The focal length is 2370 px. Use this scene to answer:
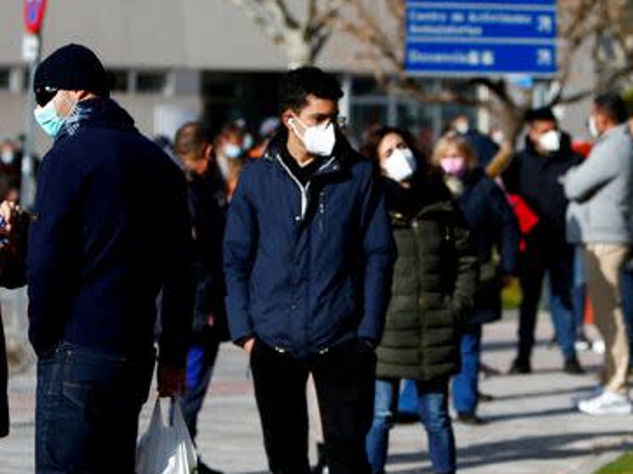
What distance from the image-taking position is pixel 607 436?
47.1ft

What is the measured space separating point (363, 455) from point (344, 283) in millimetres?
688

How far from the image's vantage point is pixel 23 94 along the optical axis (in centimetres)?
4417

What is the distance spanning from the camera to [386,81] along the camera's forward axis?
45.1 meters

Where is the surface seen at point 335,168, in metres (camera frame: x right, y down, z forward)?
(0.07, -0.26, 8.98)

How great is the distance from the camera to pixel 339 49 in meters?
46.9

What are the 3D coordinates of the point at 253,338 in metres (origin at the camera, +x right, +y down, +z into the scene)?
(-0.24, 0.39, 9.07)

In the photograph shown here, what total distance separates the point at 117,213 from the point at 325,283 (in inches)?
67.9

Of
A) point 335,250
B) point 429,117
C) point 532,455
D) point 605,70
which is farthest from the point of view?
point 429,117

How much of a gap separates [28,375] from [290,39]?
2119 cm

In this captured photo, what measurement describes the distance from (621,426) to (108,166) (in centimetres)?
809

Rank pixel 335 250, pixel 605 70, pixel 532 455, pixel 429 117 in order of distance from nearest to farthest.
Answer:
pixel 335 250 → pixel 532 455 → pixel 605 70 → pixel 429 117

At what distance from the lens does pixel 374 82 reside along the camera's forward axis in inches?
1940

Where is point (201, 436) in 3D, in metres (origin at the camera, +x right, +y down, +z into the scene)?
(-0.69, 1.20, 14.35)

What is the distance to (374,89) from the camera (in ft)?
163

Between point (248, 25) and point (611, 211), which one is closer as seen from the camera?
point (611, 211)

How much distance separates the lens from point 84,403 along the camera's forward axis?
23.8 ft

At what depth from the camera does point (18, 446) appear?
45.2 ft

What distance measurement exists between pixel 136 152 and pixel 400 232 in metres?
3.87

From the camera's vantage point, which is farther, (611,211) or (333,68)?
(333,68)

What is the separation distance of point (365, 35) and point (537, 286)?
80.0 ft

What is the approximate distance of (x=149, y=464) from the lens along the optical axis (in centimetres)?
758

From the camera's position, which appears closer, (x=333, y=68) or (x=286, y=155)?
(x=286, y=155)
